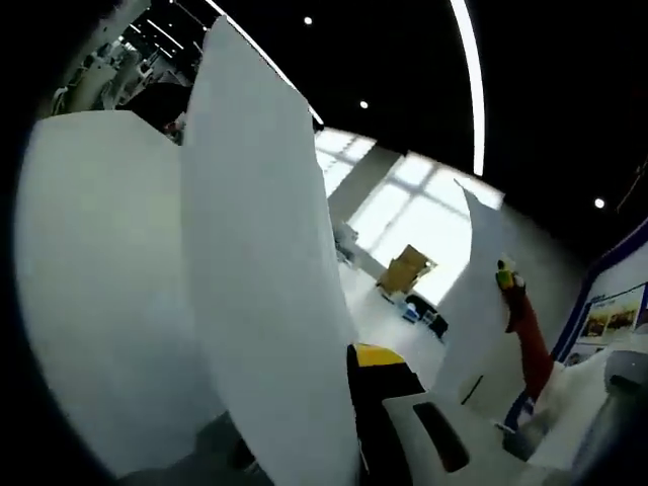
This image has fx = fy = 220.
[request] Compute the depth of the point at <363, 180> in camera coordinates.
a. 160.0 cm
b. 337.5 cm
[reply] b
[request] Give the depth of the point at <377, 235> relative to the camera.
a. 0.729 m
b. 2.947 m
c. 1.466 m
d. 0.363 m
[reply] b
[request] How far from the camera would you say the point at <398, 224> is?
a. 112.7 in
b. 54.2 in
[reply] a
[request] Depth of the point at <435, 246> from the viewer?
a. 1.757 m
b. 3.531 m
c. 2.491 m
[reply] c
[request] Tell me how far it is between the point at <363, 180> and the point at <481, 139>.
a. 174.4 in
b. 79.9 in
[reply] b
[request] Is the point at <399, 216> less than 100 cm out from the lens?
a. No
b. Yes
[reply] a
